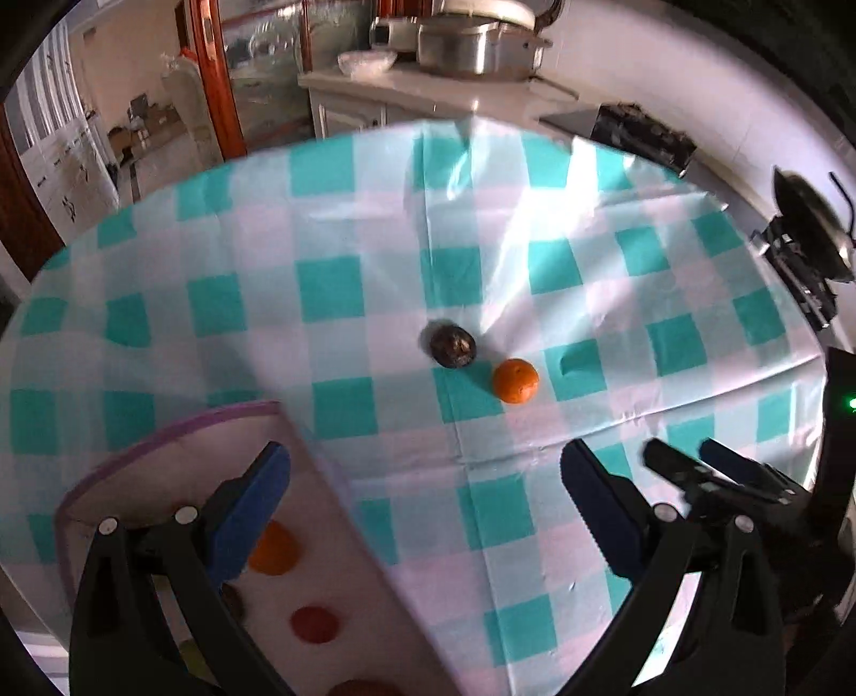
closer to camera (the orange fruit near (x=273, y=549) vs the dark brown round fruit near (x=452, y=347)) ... The orange fruit
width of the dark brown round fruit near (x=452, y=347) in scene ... 1.7 inches
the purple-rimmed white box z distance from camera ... 5.9 inches
